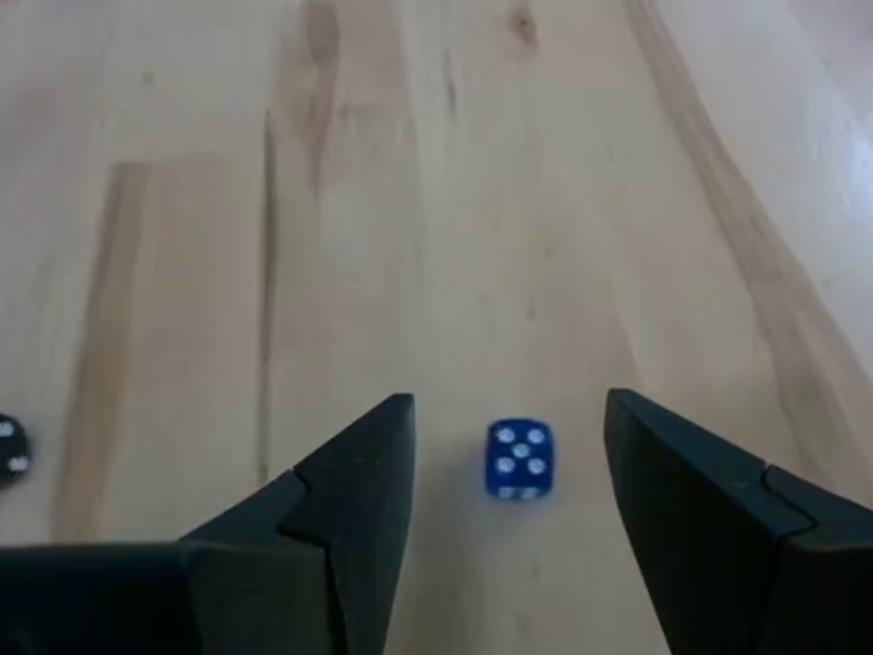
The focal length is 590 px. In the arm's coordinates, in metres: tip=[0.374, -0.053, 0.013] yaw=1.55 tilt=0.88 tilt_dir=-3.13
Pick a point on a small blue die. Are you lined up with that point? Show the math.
Small blue die: pixel (519, 457)
Where the gripper would land if it went straight down: (520, 439)
Gap right in the image ≈ 0.000 m
Gap up in the image ≈ -0.004 m
Image right, in the arm's axes = (cos(yaw), sin(yaw)) = (cos(1.55), sin(1.55)) = (0.021, 1.000)
Image up, in the arm's axes = (-sin(yaw), cos(yaw)) = (-1.000, 0.021)
Move = gap right × image right + gap up × image up = 0.000 × (0.021, 1.000) + (-0.004) × (-1.000, 0.021) = (0.004, 0.000) m
New position = tip + move = (0.374, -0.053) + (0.004, 0.000) = (0.378, -0.053) m
Length of the move = √(0.004² + 0.000²) = 0.004 m
Lined up (within 0.02 m)? 0.004 < 0.02, so yes
